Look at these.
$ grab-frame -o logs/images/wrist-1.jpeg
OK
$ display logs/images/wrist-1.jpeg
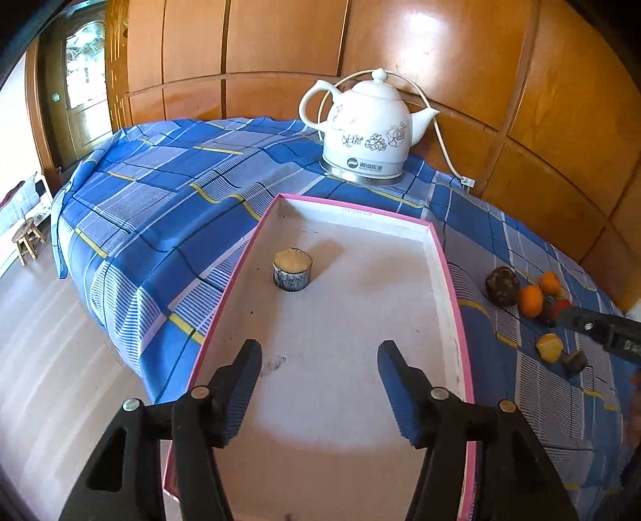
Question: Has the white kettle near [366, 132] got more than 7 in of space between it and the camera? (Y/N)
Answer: Y

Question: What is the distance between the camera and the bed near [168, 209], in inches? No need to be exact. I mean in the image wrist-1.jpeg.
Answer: about 11 in

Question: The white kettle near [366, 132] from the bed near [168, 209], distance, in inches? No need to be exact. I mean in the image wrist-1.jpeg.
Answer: about 12 in

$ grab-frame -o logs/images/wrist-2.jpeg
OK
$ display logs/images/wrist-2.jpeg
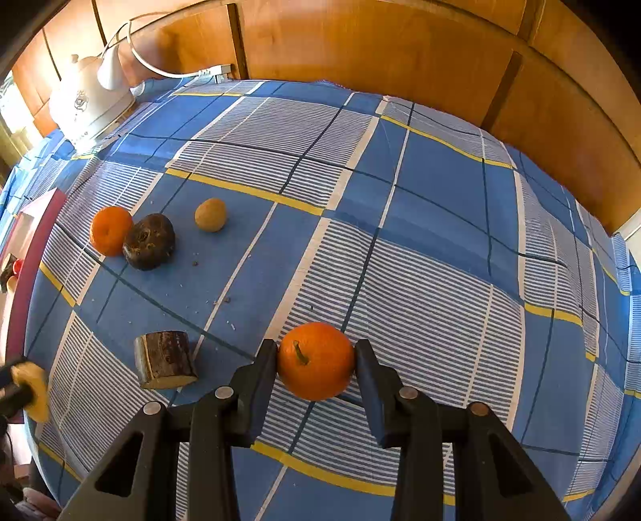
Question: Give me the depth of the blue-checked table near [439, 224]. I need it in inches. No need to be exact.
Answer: about 7 in

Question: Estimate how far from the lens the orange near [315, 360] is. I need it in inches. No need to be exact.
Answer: about 4 in

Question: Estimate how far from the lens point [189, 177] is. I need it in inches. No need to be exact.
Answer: about 8 in

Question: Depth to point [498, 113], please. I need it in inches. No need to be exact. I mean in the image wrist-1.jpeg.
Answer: about 13 in

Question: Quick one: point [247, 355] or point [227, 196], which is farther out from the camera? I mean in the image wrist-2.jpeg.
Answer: point [227, 196]

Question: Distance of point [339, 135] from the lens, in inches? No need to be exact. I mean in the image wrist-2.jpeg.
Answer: about 8 in

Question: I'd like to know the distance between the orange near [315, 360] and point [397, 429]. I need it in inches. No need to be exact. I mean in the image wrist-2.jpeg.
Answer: about 2 in

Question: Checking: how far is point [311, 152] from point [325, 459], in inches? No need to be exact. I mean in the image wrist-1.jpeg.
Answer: about 19 in

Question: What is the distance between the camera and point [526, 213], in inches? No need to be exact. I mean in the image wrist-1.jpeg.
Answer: about 16 in

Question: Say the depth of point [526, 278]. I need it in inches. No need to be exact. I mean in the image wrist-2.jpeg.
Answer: about 6 in

